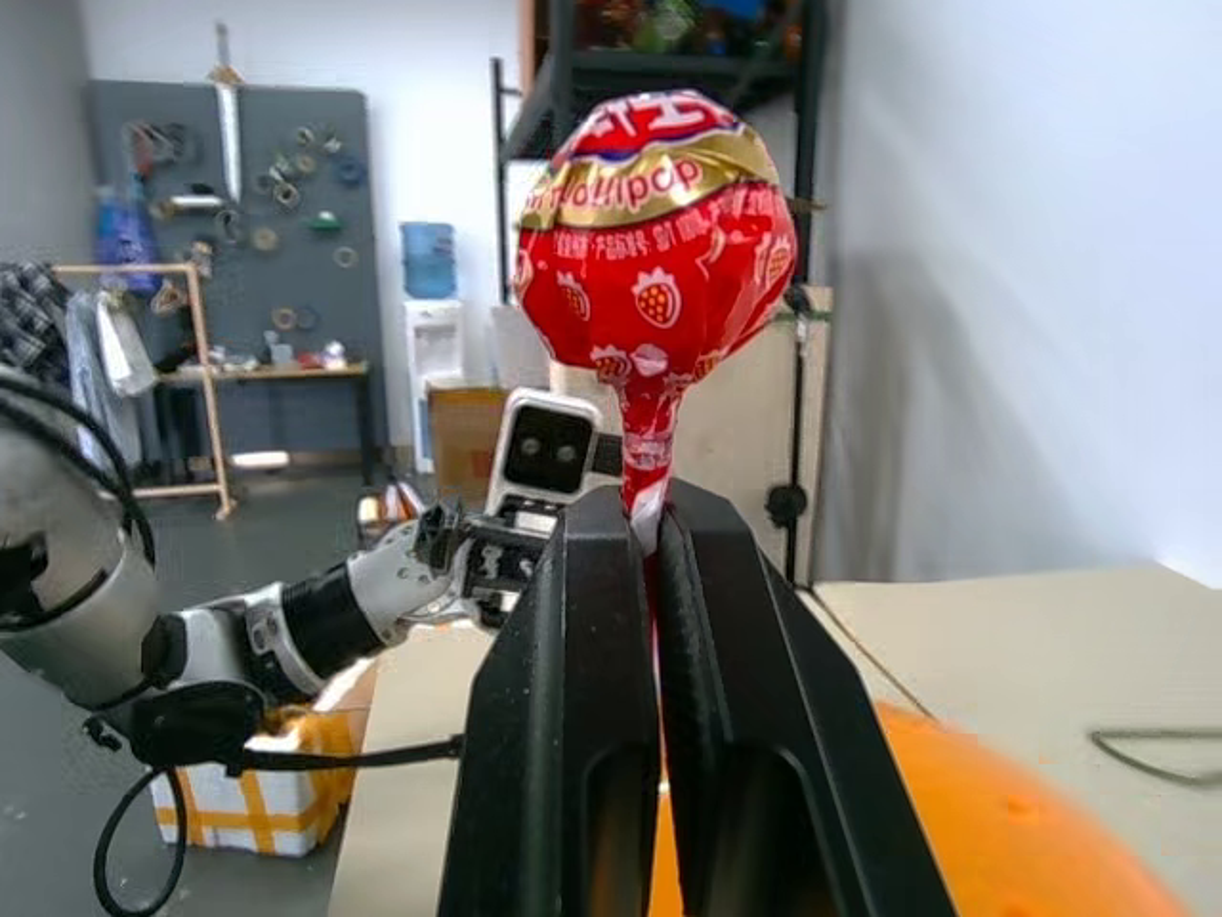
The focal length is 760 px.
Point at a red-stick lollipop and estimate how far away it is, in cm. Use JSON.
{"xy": [657, 232], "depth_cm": 8.2}
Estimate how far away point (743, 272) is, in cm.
8.4
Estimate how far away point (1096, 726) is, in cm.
51.1
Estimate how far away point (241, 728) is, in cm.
36.2
